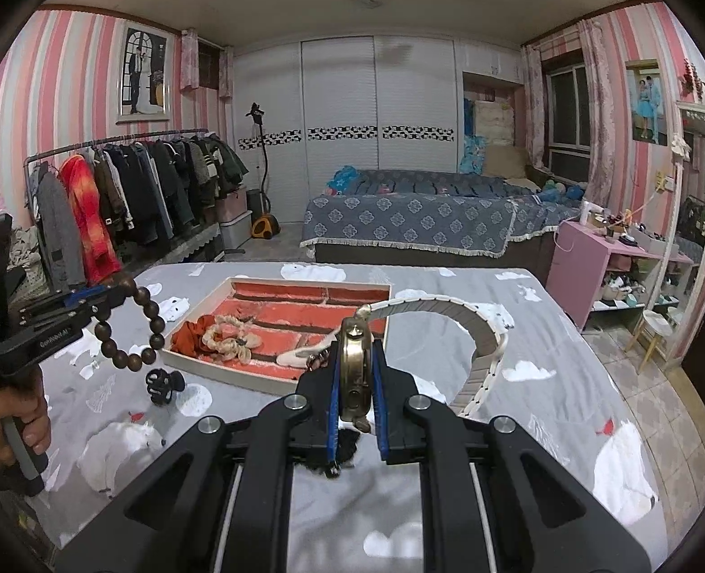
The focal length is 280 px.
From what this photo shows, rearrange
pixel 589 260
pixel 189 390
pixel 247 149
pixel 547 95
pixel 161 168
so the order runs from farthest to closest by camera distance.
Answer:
1. pixel 247 149
2. pixel 547 95
3. pixel 161 168
4. pixel 589 260
5. pixel 189 390

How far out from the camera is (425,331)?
0.409 m

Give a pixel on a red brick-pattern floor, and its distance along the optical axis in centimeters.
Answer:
(296, 315), 46.4 centimeters

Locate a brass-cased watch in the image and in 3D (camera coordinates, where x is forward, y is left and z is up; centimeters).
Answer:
[354,377], at (9.5, -0.1, -3.2)

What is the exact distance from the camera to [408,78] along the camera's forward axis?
8.712ft

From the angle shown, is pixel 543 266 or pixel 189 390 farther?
pixel 543 266

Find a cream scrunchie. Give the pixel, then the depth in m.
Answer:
(227, 339), 0.363 m

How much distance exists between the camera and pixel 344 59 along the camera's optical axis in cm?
259.0

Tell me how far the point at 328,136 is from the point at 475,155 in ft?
6.203

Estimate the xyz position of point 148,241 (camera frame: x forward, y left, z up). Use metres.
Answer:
(1.538, 1.418, 0.302)

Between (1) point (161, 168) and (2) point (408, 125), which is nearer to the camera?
(1) point (161, 168)

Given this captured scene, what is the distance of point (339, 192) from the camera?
8.169 ft

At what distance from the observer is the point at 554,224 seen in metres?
1.436

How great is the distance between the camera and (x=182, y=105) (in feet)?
6.709

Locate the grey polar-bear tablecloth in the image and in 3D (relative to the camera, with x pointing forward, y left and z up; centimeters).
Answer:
(555, 399), at (25.4, -25.1, -14.2)

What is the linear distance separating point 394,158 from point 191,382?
11.266 ft

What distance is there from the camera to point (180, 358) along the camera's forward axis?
1.075 ft

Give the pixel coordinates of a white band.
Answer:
(483, 336)

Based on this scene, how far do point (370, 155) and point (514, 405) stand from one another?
11.253ft

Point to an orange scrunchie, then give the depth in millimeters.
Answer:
(193, 336), 351 millimeters

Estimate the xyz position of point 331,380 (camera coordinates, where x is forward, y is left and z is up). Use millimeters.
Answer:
(88, 7, -31)

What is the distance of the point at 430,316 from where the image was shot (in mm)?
438
